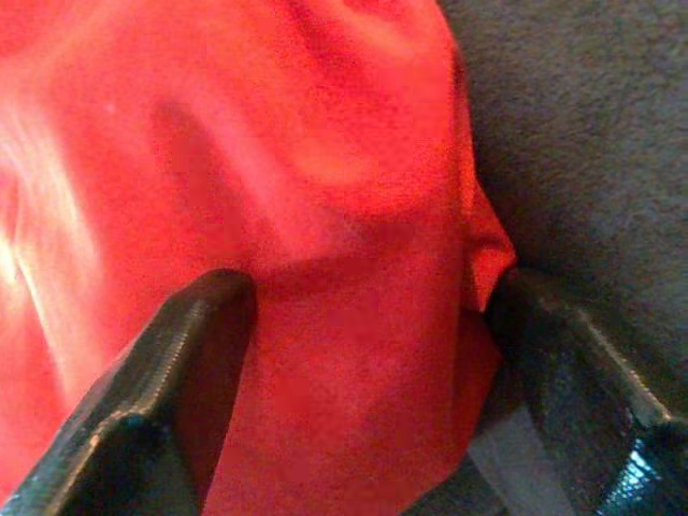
shallower of the point at (34, 248) and the point at (593, 271): the point at (593, 271)
Euclidean distance the point at (525, 399) to the point at (373, 345): 3cm
distance from camera to the point at (525, 399): 9cm
the point at (373, 345) range from camera: 9cm
depth at the point at (117, 178): 11cm
Euclidean distance the point at (515, 59) to the point at (593, 271): 4cm
